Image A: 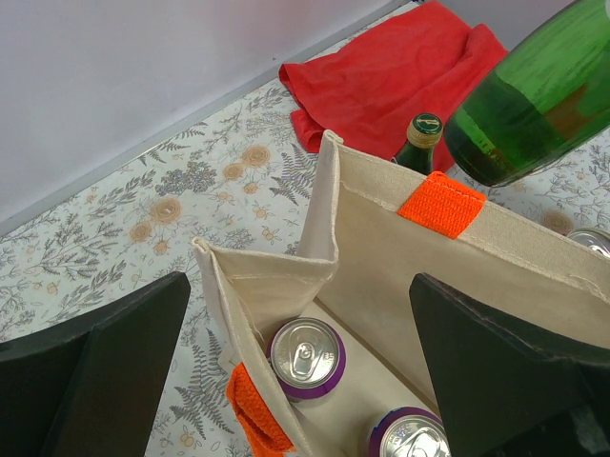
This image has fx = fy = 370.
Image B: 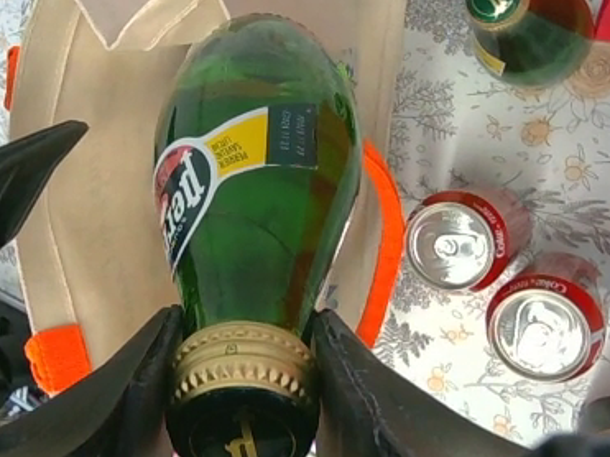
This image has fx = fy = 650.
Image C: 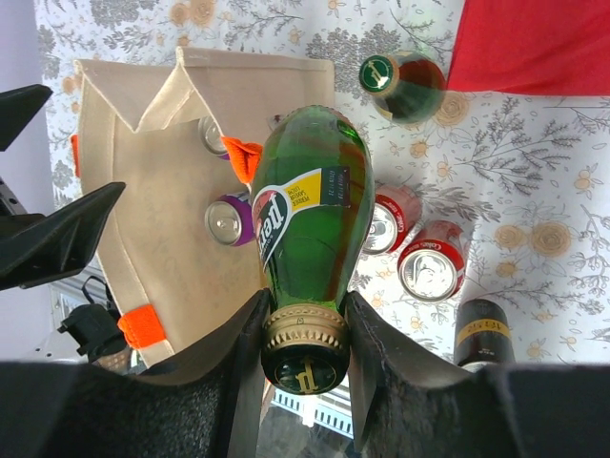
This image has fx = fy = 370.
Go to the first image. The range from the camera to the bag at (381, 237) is 255 mm.
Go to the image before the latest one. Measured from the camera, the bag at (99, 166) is 433 mm away.
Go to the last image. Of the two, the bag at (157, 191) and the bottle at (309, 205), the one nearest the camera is the bottle.
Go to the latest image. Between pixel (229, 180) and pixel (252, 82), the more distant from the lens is pixel (229, 180).
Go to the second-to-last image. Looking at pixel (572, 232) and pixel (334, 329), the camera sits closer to pixel (334, 329).
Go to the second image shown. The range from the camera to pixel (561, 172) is 475 mm.
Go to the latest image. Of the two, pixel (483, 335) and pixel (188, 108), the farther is pixel (483, 335).
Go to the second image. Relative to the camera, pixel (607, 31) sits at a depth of 437 mm.
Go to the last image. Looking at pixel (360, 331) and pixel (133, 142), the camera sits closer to pixel (360, 331).
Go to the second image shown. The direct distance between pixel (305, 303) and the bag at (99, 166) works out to 331 mm.
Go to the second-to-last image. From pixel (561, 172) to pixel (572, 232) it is 44 mm.
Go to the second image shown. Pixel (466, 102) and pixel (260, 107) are 366 mm apart.
